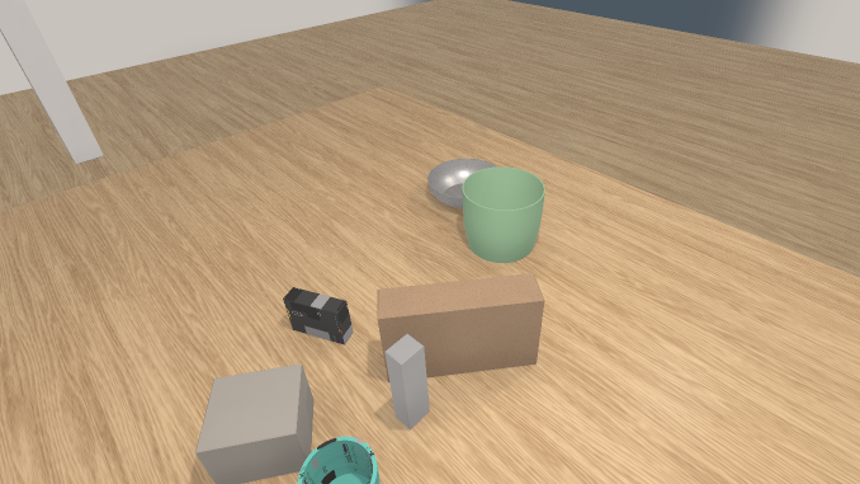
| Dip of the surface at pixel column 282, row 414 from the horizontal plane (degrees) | 0 deg |
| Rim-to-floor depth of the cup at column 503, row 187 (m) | 0.07m |
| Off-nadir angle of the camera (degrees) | 51 deg |
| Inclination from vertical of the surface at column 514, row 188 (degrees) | 2 deg |
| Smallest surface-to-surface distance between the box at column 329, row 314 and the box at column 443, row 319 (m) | 0.04m |
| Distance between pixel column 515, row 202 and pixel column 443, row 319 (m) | 0.25m |
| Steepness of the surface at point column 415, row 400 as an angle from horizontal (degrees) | 90 deg |
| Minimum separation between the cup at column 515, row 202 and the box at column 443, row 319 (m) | 0.10m |
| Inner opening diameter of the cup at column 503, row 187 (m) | 0.09m |
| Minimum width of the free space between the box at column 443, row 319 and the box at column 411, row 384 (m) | 0.02m |
